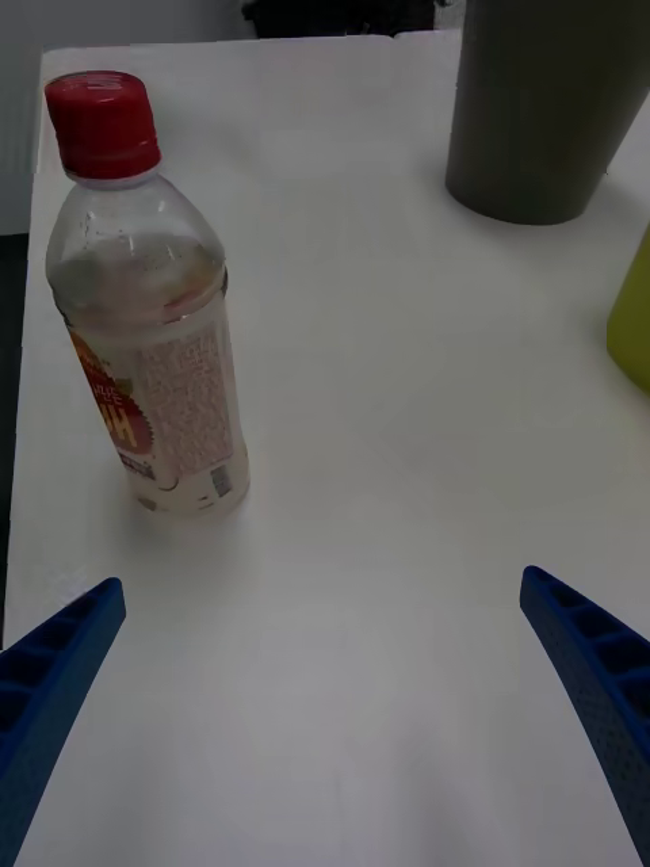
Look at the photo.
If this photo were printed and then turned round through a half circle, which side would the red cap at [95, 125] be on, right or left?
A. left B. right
B
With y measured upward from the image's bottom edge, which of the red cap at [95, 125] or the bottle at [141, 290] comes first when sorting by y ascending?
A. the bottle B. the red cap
A
